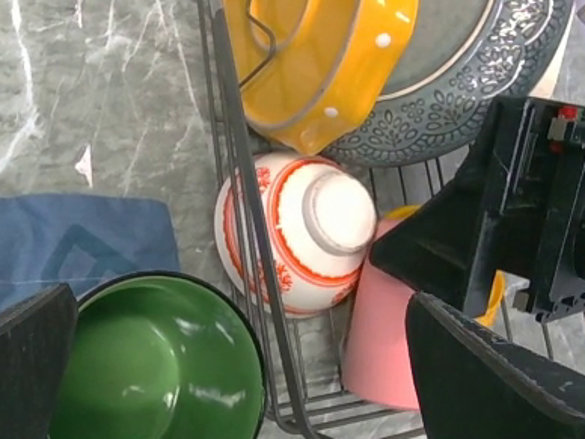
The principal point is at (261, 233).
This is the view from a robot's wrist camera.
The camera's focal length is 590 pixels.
How far is the cup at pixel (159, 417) from the closed-fingertip point along each camera axis (x right, y down, z forward)? Report x, y, z in m, measured from the fingertips.
[-0.054, 0.089, 0.191]
